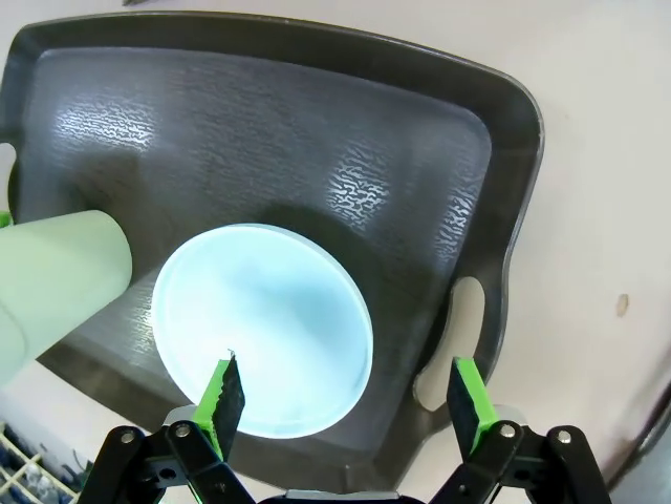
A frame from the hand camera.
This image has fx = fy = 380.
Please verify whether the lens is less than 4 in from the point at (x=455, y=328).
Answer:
No
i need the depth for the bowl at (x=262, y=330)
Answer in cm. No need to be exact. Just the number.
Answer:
18
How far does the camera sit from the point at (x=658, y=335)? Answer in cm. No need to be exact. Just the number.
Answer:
19
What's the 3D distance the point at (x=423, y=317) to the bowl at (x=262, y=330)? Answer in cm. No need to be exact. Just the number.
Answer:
9
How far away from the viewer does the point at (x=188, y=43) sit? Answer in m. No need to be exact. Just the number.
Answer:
0.19
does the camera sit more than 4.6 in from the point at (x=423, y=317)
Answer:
Yes
